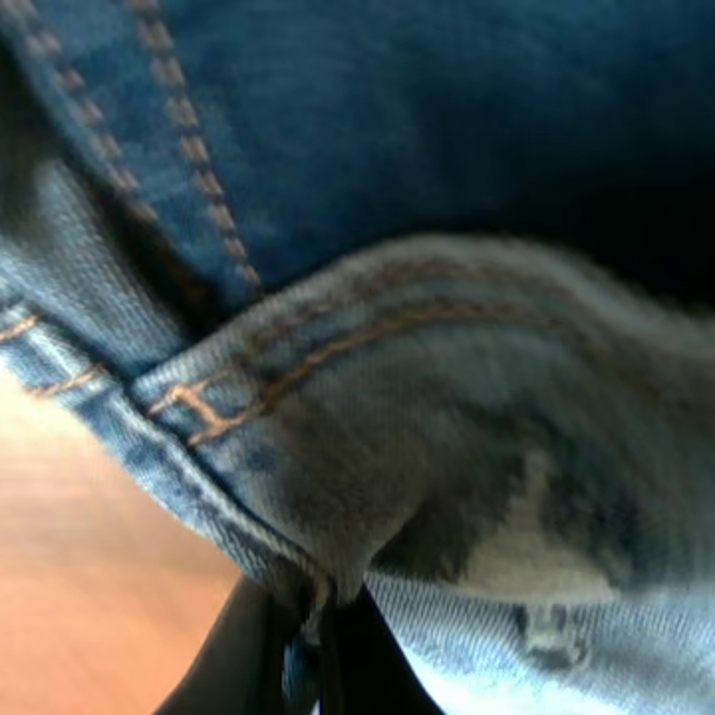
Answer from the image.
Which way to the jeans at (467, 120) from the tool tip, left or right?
right
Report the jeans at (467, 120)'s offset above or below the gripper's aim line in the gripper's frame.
up 6.4 centimetres
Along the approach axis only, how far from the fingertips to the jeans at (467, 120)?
0.7 centimetres
